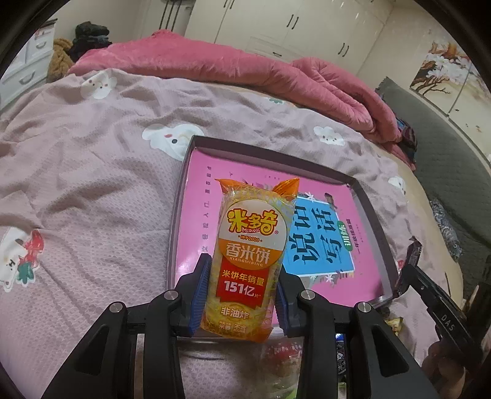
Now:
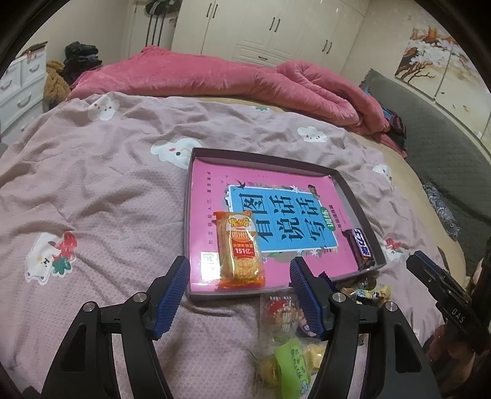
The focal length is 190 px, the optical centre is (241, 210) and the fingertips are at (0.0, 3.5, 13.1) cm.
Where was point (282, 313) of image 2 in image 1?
[288, 365]
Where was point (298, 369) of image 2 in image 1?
out of view
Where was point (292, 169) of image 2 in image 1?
[308, 173]
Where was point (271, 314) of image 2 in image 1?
[274, 365]
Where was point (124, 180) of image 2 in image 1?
[104, 169]
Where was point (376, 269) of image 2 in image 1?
[391, 298]
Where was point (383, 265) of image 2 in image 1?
[398, 294]
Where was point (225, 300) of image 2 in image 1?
[218, 344]
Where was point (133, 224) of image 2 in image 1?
[109, 228]
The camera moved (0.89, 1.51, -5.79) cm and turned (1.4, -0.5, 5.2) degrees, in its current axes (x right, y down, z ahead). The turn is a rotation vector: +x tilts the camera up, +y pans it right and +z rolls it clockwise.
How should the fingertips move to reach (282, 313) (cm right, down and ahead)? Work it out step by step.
Same point in image 1: (288, 365)
Lens distortion: too large to triangulate
Depth by eye ~ 15.6 cm
Right of the camera ~ 3.8 cm
Down from the camera ~ 9.6 cm
From the fingertips = (right, down, depth) - fingertips = (3.8, 9.6, 15.6) - (0.0, 3.5, 13.1) = (3.8, 6.1, 2.5) cm
Is that point where the fingertips would close? no
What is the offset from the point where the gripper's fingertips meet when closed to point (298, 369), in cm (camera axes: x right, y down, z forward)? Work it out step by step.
Same point in image 1: out of view, so can't triangulate
Depth by eye ~ 13.6 cm
Right of the camera ~ 5.8 cm
Down from the camera ~ 16.2 cm
From the fingertips = (right, down, depth) - fingertips = (5.8, 16.2, 13.6) - (0.0, 3.5, 13.1) = (5.8, 12.7, 0.5) cm
Is that point where the fingertips would close? no
